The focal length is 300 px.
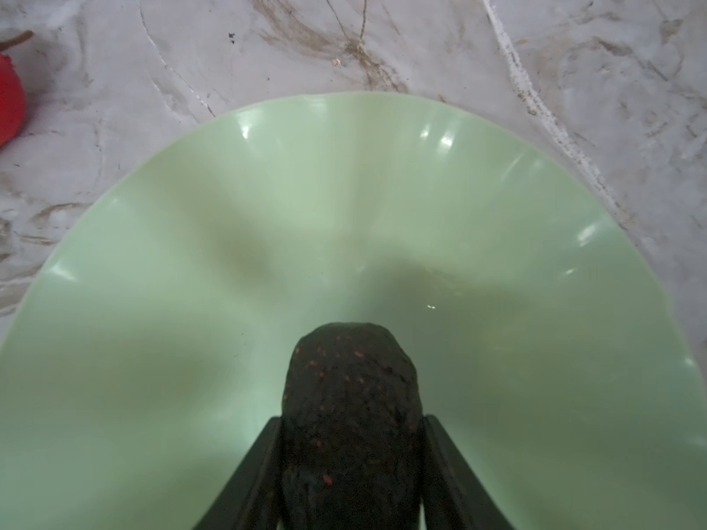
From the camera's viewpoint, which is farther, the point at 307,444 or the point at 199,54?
the point at 199,54

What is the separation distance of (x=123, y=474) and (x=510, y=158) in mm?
171

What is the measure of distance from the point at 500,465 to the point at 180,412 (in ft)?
0.451

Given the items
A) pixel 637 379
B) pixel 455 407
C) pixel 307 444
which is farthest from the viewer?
pixel 455 407

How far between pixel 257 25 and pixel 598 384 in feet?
0.798

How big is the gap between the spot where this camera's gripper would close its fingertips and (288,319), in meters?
0.067

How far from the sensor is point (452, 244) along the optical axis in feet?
0.433

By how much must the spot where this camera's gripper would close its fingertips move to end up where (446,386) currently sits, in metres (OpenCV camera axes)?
(0.047, 0.007, 0.052)

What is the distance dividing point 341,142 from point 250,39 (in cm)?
12.2

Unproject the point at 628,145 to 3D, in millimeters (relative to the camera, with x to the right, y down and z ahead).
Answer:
(165, -67, 178)

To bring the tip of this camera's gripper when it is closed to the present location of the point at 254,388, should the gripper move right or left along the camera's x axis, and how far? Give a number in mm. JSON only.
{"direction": "left", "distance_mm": 47}

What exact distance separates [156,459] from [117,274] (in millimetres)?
67

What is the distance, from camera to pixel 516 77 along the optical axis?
0.596ft

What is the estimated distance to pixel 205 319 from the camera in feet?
0.419

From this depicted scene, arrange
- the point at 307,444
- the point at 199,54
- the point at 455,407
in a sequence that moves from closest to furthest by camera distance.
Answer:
1. the point at 307,444
2. the point at 455,407
3. the point at 199,54

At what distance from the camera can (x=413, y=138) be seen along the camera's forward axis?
0.360 ft

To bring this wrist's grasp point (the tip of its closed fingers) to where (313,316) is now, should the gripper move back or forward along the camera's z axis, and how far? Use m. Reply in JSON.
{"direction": "forward", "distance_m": 0.055}

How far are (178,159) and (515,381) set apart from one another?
0.160m

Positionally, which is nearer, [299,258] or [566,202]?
[566,202]

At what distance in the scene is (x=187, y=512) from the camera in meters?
0.112

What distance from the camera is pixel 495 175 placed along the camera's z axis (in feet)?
0.364

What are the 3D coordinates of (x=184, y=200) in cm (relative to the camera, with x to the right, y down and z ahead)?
(-6.0, -2.2, 10.5)

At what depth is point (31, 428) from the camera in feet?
0.291

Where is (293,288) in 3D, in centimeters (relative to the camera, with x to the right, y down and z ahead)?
(-3.0, 1.1, 14.8)

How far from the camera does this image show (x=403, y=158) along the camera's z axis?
11.4 cm

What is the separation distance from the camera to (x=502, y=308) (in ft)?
0.443
